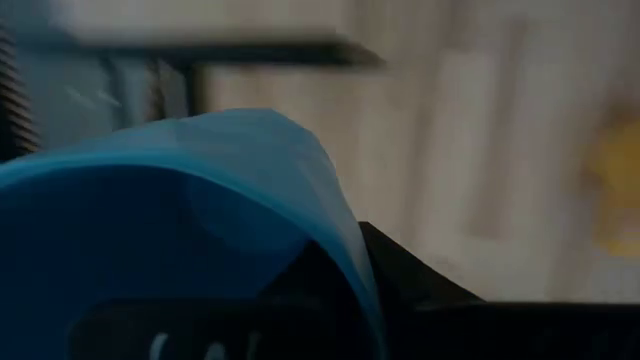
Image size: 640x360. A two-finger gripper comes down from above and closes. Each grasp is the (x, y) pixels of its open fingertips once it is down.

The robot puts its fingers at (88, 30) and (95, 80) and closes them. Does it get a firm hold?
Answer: No

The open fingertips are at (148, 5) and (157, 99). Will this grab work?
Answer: Yes

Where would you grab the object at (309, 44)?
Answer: [[160, 22], [166, 85]]

